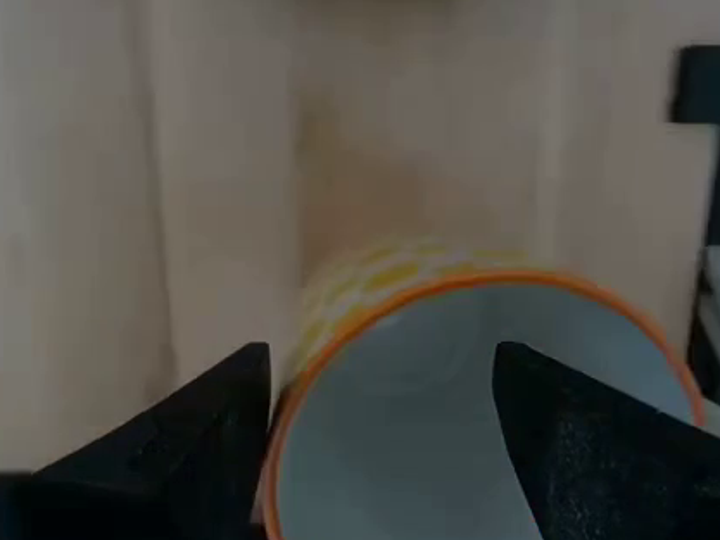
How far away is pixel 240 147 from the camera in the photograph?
19.7 cm

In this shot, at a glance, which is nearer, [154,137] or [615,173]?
[154,137]

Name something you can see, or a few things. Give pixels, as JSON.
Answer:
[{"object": "yellow mug", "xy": [475, 423]}]

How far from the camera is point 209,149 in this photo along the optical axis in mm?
196

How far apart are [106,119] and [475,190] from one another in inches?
5.30

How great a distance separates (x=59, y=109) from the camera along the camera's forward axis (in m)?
0.186

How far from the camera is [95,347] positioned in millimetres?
207

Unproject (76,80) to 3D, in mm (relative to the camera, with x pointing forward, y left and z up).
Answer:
(185, 96, 64)

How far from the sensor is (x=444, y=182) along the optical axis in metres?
0.210

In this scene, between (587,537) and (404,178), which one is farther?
(404,178)

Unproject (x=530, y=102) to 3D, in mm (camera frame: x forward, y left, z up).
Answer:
(207, -62, 61)

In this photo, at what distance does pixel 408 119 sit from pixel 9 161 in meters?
0.140

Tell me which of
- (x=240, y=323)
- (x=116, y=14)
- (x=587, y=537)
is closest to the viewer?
(x=587, y=537)

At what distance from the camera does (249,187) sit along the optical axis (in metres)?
0.201

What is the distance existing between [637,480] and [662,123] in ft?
0.618

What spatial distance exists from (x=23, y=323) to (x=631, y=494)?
0.207m

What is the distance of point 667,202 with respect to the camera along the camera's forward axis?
223mm

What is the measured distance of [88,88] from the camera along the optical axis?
186 mm
